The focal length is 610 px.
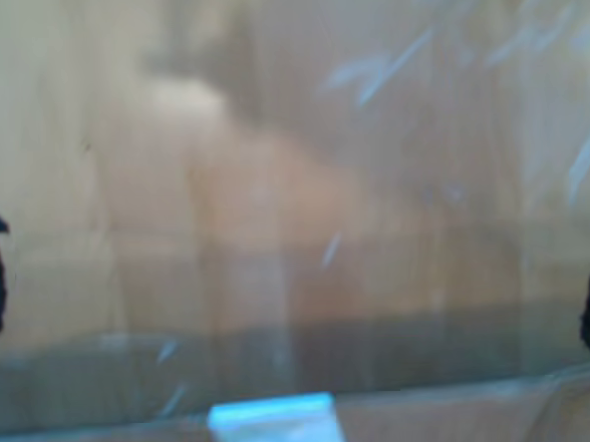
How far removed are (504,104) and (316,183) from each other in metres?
0.105

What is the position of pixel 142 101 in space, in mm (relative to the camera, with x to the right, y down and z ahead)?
(-77, -60, 311)

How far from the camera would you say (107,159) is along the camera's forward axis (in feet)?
1.044

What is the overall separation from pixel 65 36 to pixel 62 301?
5.48 inches

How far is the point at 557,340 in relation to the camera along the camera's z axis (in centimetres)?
34.7

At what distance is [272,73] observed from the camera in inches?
12.12

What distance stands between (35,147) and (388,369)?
22.5 centimetres

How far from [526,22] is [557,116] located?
0.168 ft

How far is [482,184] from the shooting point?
324 mm

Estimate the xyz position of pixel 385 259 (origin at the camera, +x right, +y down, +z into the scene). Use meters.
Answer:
(0.050, 0.021, 0.334)

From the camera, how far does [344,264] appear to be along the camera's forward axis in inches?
13.17

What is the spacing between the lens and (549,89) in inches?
12.26

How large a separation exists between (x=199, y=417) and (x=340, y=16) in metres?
0.235

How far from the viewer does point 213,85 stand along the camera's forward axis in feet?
1.014

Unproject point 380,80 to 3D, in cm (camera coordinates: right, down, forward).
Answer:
(4.4, -7.1, 30.9)

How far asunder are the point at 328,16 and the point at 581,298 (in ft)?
0.681

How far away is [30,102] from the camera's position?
310mm

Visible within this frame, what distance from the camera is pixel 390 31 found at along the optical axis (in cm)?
30.3
